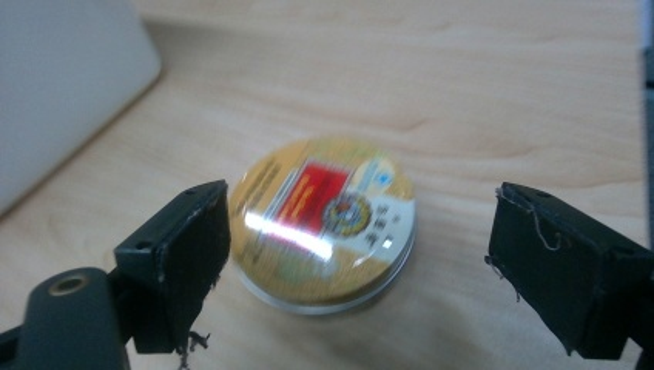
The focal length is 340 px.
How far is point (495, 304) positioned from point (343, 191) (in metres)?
0.066

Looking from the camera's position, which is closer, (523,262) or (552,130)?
(523,262)

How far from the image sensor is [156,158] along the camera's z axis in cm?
18.4

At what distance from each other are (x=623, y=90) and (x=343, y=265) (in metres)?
0.178

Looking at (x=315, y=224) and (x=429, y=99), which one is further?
(x=429, y=99)

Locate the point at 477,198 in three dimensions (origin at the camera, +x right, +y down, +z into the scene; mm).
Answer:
(65, 6, 144)

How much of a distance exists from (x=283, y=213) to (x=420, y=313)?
0.197 ft

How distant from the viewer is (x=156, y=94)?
222 mm

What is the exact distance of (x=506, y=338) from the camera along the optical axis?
10.9cm

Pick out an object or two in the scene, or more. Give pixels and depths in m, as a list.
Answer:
- yellow-and-red printed lid [324, 224]: 0.118 m

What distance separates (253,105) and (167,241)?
0.150 meters

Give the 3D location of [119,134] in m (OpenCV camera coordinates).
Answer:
(-0.125, -0.030, 0.201)

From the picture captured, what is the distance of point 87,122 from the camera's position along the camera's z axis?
0.192 metres

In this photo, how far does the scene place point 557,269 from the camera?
2.78 inches

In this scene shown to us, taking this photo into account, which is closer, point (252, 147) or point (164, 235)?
point (164, 235)

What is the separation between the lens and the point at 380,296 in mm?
123

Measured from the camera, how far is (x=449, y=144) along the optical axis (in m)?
0.164

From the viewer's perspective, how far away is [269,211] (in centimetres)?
12.4
